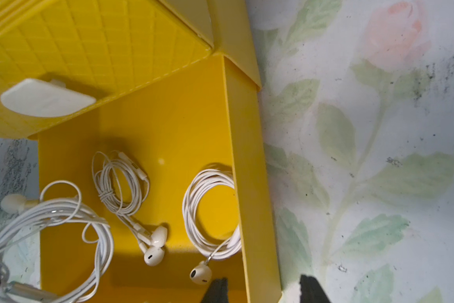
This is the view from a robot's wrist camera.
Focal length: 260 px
Q1. What direction, left or right, puts the gripper in line with the pulled-out yellow plastic drawer near (186,124)?
A1. left

Q2. How far ahead, along the approach direction, is the pulled-out yellow plastic drawer near (186,124) from the gripper fingers?
A2. about 6.4 inches

